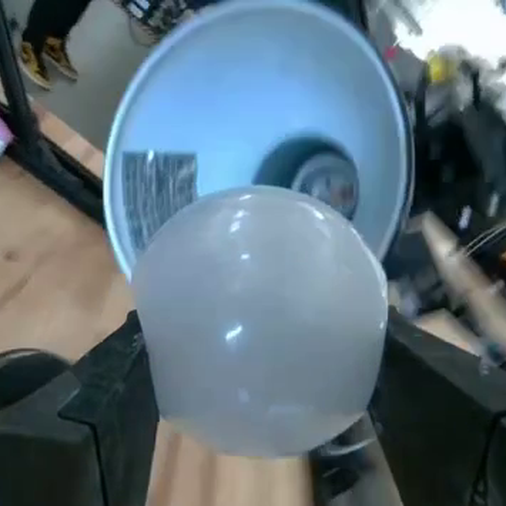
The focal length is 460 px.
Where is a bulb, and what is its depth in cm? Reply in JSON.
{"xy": [260, 282], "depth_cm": 8.4}
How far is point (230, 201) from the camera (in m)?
0.092
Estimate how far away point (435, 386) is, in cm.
7.3
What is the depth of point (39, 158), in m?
0.590
